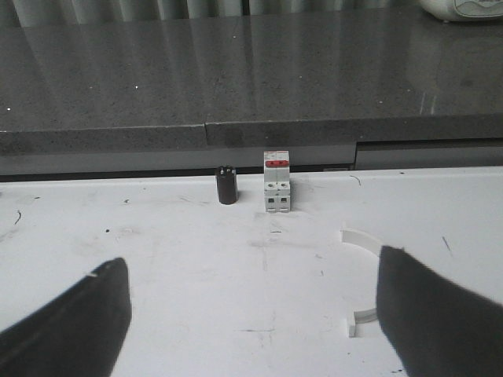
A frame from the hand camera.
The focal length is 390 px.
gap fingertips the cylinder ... 42.8 cm.
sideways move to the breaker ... 3.2 cm right.
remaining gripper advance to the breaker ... 39.8 cm.
